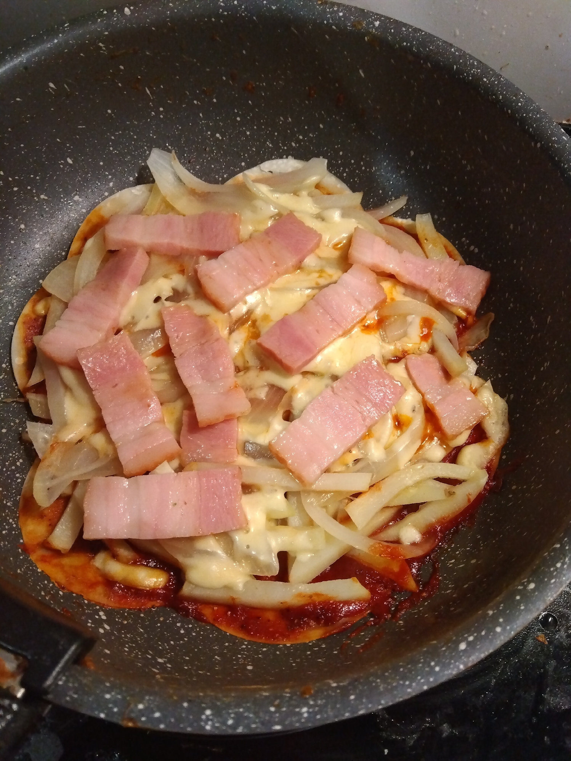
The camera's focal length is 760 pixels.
Am I right that the pink bacon slice near (164,505) is wider than 1.2 centimetres?

yes

depth of the sliced onion strip near (279,593)
Answer in cm.

approximately 31.3 centimetres

Does the small round pizza measure less than 27 centimetres from side to side?

yes

